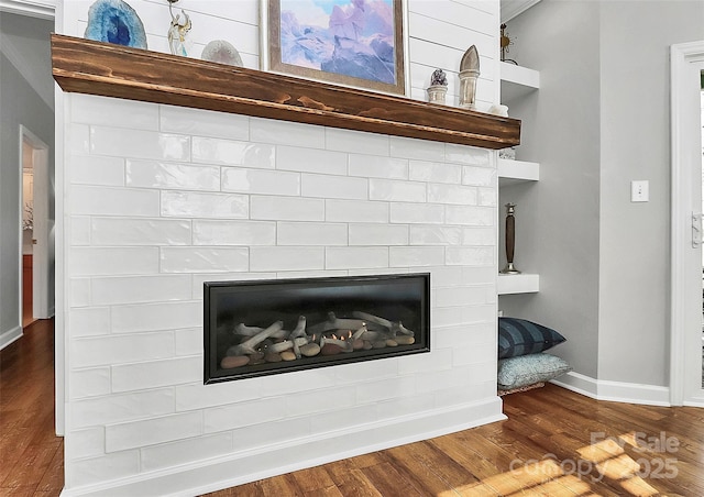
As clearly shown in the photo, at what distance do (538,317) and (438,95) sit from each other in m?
1.72

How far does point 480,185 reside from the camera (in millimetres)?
2080

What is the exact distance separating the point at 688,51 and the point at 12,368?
15.1ft

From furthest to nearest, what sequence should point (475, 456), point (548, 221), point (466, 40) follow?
point (548, 221) → point (466, 40) → point (475, 456)

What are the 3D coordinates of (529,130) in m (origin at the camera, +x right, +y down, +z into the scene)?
(1.24, -0.82, 2.90)

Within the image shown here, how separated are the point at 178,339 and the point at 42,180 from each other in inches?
180

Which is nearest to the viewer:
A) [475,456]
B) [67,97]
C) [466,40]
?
[67,97]

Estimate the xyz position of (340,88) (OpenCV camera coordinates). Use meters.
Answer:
(-0.04, -0.62, 1.61)

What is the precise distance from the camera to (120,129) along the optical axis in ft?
4.51

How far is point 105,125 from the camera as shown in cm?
135

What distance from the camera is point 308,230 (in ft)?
5.47

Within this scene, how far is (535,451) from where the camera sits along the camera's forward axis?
179 centimetres

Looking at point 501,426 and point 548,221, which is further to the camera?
point 548,221

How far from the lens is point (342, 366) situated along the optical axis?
175cm

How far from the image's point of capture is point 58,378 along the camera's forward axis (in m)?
1.89

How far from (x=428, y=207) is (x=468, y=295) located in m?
0.49

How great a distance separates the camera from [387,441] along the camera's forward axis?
183 cm

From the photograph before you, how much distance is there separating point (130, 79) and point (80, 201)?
0.42 metres

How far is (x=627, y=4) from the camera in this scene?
234 centimetres

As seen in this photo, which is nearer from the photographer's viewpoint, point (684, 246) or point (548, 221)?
point (684, 246)

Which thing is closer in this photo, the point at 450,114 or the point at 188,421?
the point at 188,421

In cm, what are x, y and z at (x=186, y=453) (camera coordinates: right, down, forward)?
(-59, 73, 148)

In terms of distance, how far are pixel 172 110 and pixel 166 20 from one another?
1.13 feet
